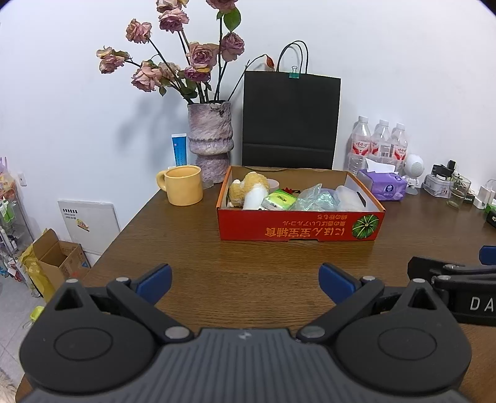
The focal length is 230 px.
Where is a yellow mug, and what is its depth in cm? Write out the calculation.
Location: (183, 184)
Opposite edges: (165, 187), (202, 184)
Span in pixels = √((202 - 165)² + (187 - 184)²) = 37 px
Actual span ≈ 9.3 cm
Distance = focal length · actual span / span in pixels = 230 · 9.3 / 37 = 57.8 cm
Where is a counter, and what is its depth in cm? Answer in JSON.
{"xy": [254, 267], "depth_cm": 37.9}
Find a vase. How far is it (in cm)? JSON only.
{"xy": [211, 139], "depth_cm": 61.1}
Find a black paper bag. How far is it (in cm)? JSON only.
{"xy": [290, 121], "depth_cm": 56.8}
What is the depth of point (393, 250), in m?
0.403
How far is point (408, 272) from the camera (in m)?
0.133
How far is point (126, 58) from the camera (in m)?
0.442
